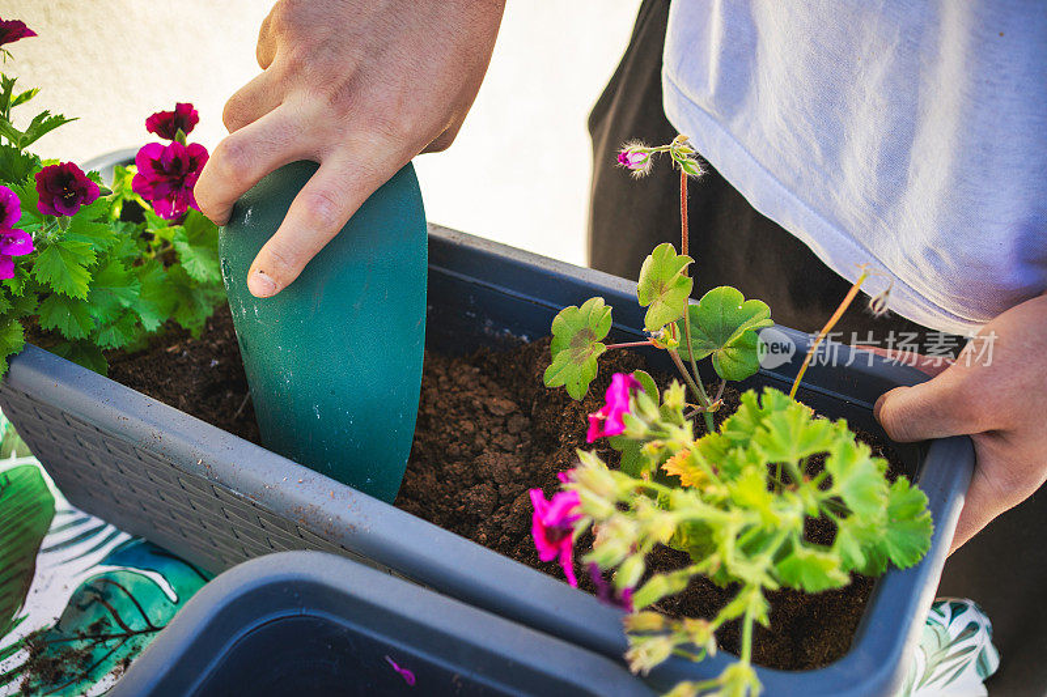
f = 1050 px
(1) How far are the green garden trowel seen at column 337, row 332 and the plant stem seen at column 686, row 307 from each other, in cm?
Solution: 19.8 cm
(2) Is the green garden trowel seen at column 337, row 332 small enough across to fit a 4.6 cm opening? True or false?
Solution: false
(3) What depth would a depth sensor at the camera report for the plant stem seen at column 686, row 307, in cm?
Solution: 56.4 cm
